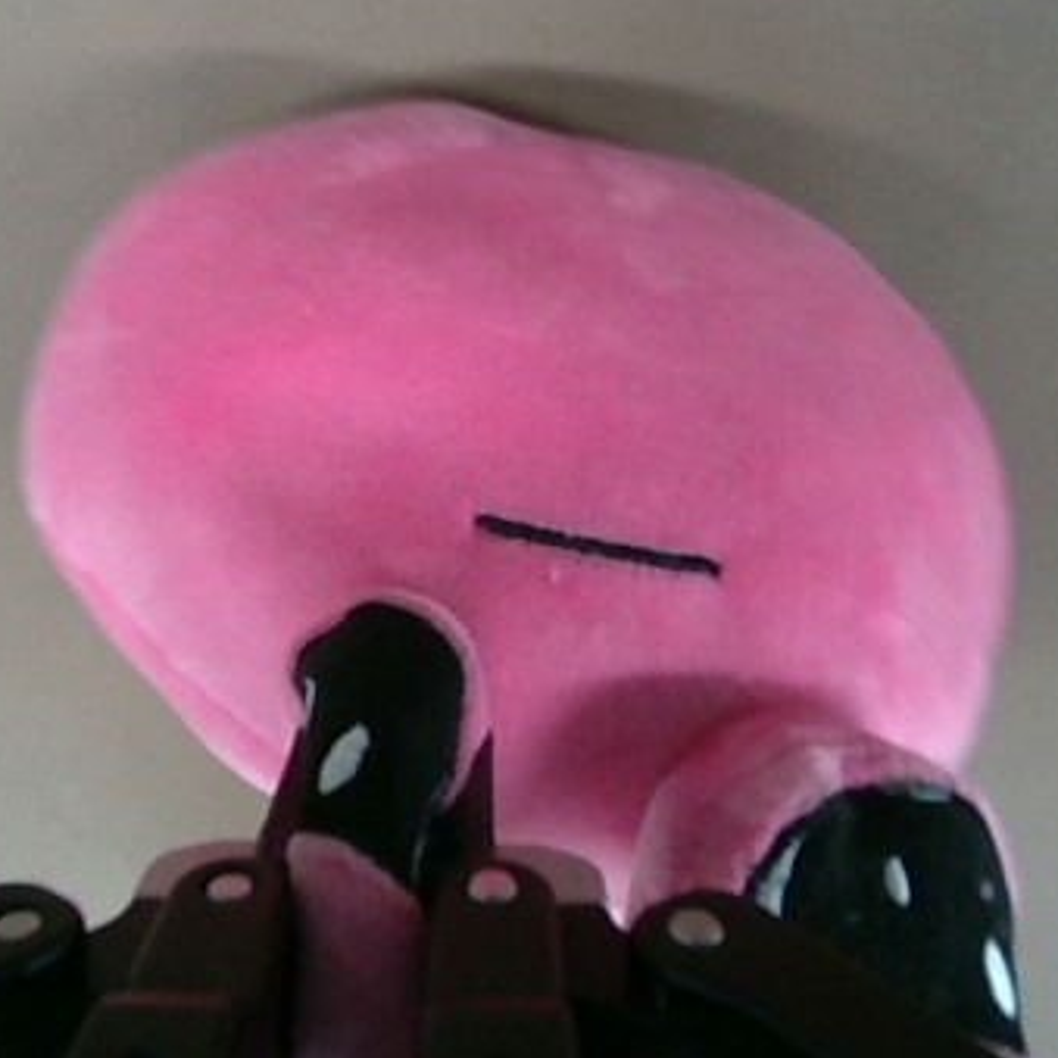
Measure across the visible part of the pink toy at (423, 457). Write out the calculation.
Physical span ≈ 21.3 cm
Endpoints: (51, 333), (995, 648)
Span in pixels = √((995 - 51)² + (648 - 333)²) = 995 px
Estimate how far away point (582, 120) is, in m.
0.278
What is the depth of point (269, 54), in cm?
27.0
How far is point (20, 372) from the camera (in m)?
0.311
